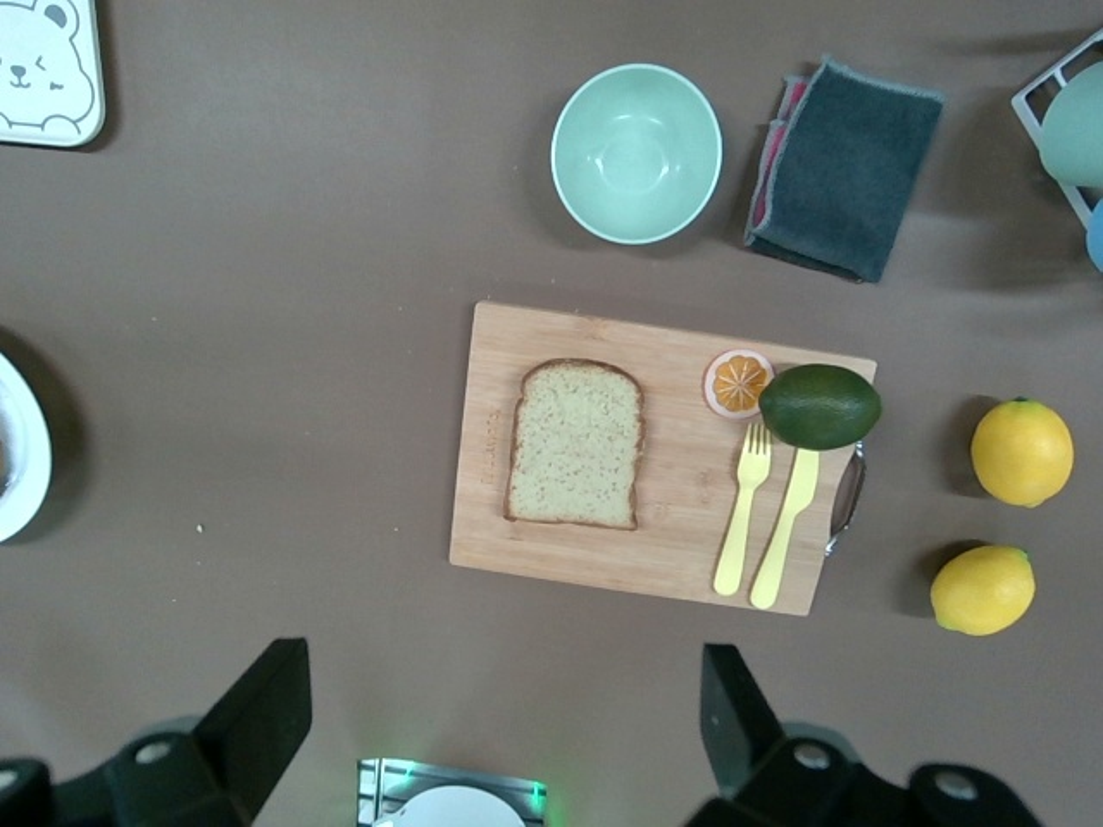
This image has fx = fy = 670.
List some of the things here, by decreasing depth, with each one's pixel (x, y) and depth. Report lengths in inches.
1. white plate: [24, 440], 23.0 in
2. wooden cutting board: [686, 491], 22.6 in
3. bread slice: [576, 453], 22.4 in
4. yellow knife: [803, 476], 22.1 in
5. yellow fork: [754, 462], 21.8 in
6. orange slice: [733, 383], 21.3 in
7. yellow lemon: [983, 590], 21.3 in
8. white bear tray: [50, 68], 20.5 in
9. yellow lemon: [1022, 450], 20.2 in
10. mint green bowl: [636, 155], 19.9 in
11. dark teal cloth: [838, 190], 19.6 in
12. green avocado: [817, 407], 19.2 in
13. white dish rack: [1031, 104], 19.2 in

